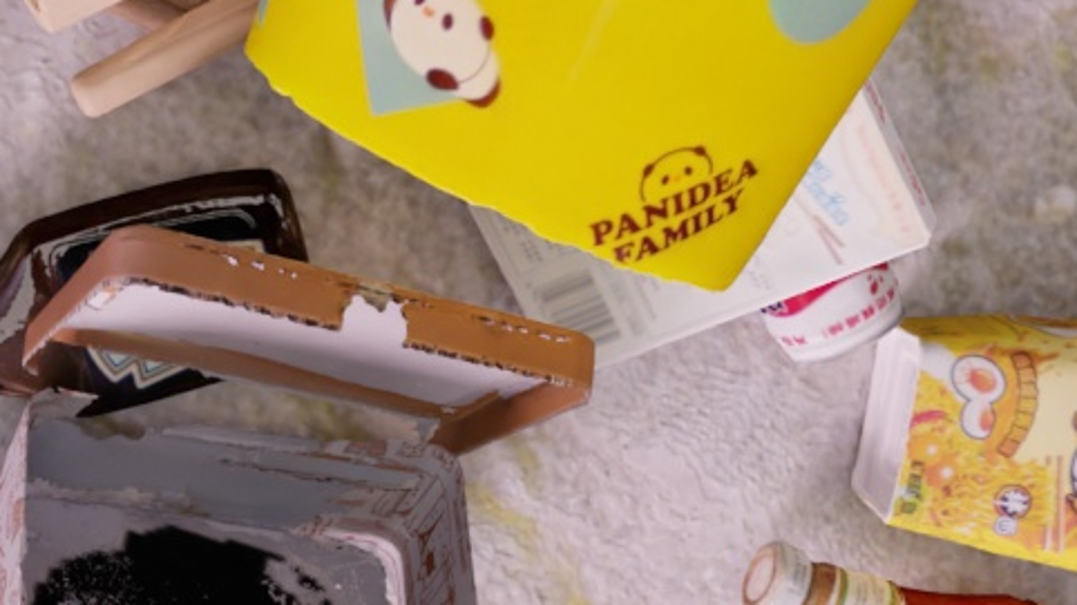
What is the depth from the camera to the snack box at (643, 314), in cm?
77.7
